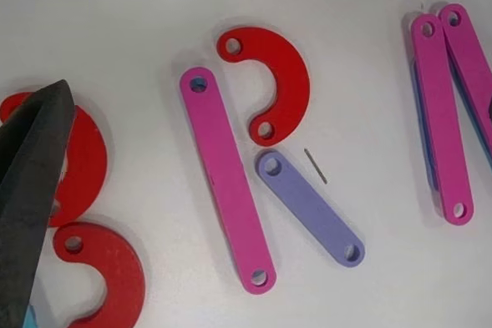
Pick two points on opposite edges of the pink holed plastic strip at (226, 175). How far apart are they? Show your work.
Physical span ≈ 13.1 cm
Edges: (192, 69), (263, 292)
Apparent span = sqrt((263 - 192)^2 + (292 - 69)^2) = 234 px
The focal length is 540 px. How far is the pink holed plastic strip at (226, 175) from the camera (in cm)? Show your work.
Depth = focal length * physical span / apparent span = 540 * 13.1 / 234 = 30.2 cm
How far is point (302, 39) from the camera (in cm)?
31.7
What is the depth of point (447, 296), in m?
0.340
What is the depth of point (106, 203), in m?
0.290
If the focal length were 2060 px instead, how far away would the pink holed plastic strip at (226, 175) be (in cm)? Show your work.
Depth = focal length * physical span / apparent span = 2060 * 13.1 / 234 = 115.3 cm
